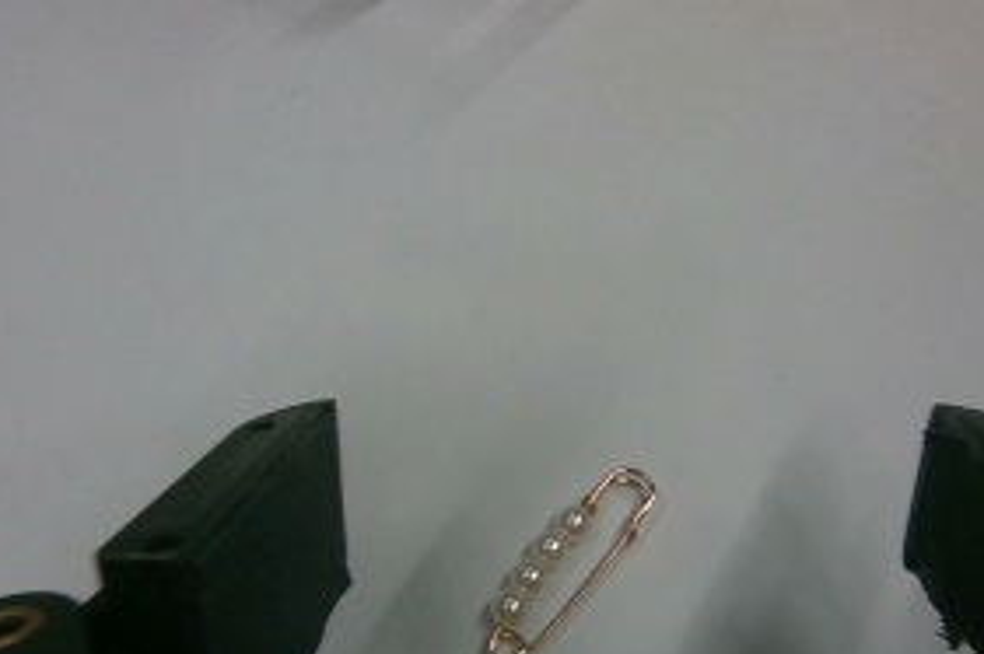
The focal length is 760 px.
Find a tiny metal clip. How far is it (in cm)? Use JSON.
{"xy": [509, 648], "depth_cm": 11.6}
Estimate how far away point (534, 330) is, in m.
0.145
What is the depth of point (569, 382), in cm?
14.0
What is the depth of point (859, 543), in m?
0.128
